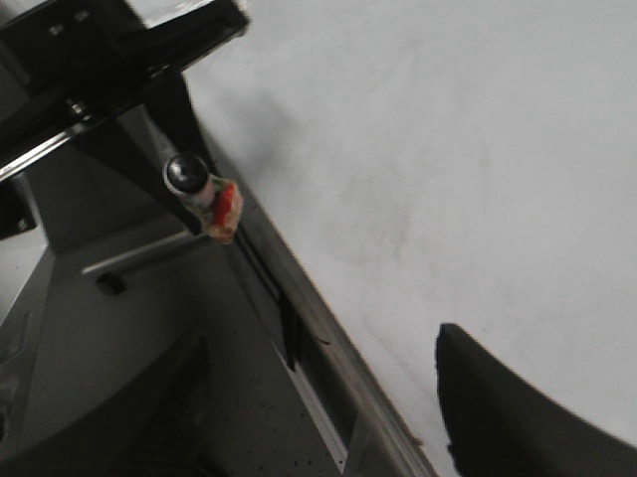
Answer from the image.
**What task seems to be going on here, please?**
A small object seems to be being held or moved by a black mechanical gripper or arm near the edge of a pale surface.

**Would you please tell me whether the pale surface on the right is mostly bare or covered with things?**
The pale surface is mostly bare.

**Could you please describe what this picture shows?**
A black mechanical gripper or arm holds a small object with a dark rounded top and a red and whitish body near the metal edge of a pale surface, with a grey area below and dark, blurry shapes at the bottom of the view.

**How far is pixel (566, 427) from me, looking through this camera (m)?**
0.071 m

